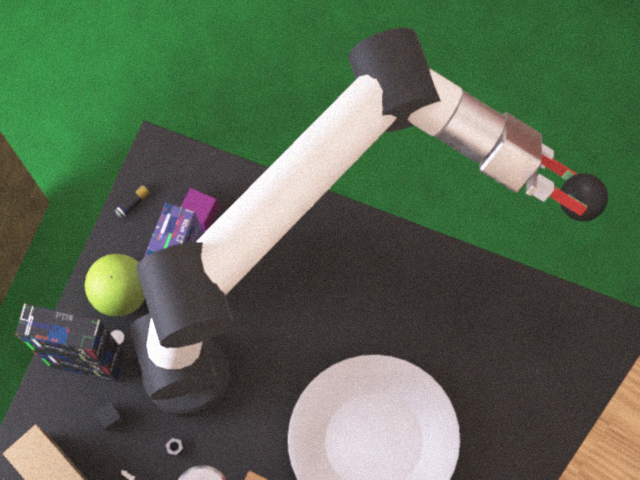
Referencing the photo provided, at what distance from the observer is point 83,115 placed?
122.77 inches

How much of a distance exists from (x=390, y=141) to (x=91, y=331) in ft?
3.827

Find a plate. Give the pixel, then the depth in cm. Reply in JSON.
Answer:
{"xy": [373, 424], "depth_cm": 214.2}

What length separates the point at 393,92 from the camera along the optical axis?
6.203 ft

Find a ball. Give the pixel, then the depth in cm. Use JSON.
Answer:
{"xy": [586, 195], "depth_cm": 196.1}

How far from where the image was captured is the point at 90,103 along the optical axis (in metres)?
3.124

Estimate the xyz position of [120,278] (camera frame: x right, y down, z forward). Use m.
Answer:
(-0.251, 0.048, 2.143)

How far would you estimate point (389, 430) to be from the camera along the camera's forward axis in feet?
7.016

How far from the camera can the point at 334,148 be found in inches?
73.79

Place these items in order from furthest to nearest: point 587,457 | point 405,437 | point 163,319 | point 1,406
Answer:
point 1,406, point 405,437, point 163,319, point 587,457

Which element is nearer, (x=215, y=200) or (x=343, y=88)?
(x=215, y=200)

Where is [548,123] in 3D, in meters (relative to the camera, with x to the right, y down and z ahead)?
(0.411, -0.209, 3.061)

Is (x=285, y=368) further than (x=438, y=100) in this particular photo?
Yes

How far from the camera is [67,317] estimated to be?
6.616ft

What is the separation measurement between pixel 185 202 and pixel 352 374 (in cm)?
31.1

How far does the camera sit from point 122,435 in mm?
2161

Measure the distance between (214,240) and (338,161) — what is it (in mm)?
166

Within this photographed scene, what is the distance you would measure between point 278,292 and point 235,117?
0.949 metres

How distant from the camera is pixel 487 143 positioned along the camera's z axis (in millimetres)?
1932
